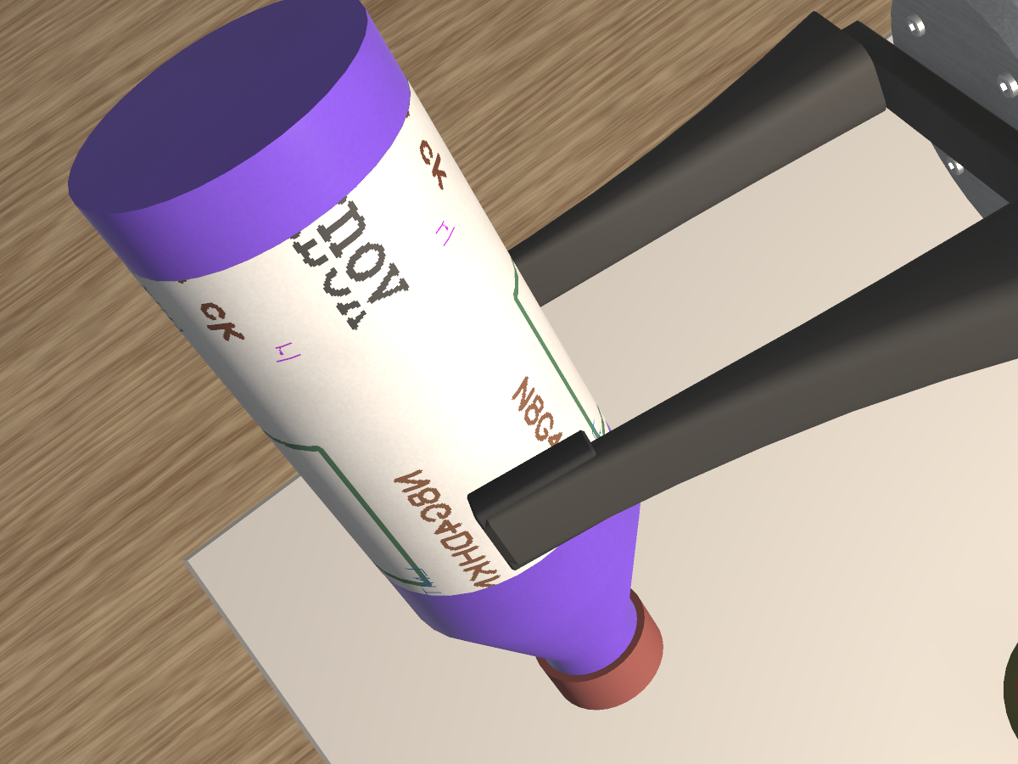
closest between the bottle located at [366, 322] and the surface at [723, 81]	bottle located at [366, 322]
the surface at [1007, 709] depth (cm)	51.3
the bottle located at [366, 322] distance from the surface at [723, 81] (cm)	123.8
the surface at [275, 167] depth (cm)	20.1
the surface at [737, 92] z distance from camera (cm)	30.3
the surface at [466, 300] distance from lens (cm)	23.2
